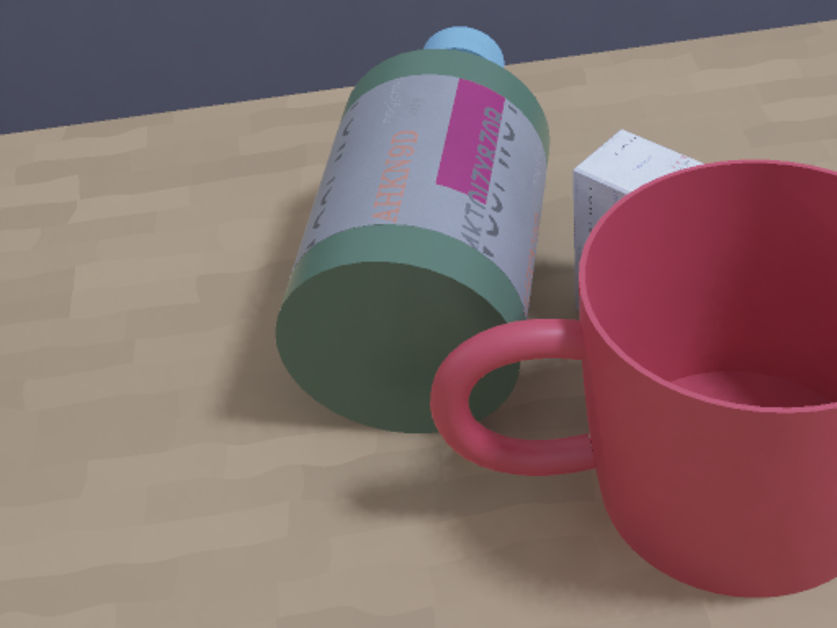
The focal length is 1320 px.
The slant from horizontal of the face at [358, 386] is 90 degrees.
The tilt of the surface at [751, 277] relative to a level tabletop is 87 degrees.
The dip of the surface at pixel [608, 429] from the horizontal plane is 87 degrees.
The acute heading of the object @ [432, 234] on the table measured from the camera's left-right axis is 81 degrees.
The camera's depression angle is 44 degrees.
